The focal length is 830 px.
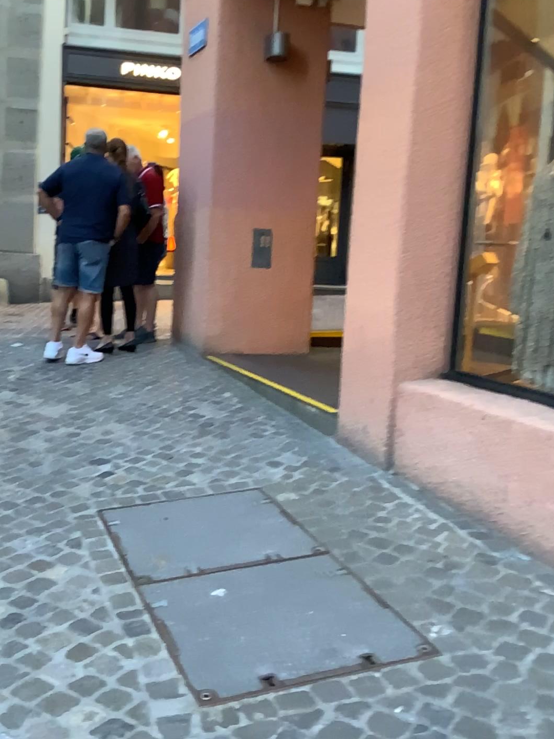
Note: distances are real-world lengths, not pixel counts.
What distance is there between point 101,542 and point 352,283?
1808 mm

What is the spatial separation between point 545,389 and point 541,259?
578mm

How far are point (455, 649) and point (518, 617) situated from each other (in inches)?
11.3

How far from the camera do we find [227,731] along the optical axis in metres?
1.99

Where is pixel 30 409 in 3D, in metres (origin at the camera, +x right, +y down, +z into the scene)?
(-1.42, 0.23, 4.74)

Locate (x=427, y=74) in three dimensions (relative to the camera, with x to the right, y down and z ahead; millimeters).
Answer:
(672, -1315, 3725)

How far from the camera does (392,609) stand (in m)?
2.58

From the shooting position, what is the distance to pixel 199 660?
7.51 ft

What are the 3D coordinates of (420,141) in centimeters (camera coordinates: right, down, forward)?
(64, -103, 377)

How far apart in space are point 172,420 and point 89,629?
2138 millimetres

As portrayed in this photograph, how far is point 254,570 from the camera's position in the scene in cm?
285

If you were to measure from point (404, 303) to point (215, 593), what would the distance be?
1770 mm

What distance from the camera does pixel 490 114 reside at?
3762 millimetres

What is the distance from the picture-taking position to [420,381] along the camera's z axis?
150 inches

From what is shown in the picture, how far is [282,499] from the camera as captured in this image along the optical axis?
3474 millimetres

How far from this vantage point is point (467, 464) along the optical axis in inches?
134

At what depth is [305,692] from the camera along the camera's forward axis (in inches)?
85.1
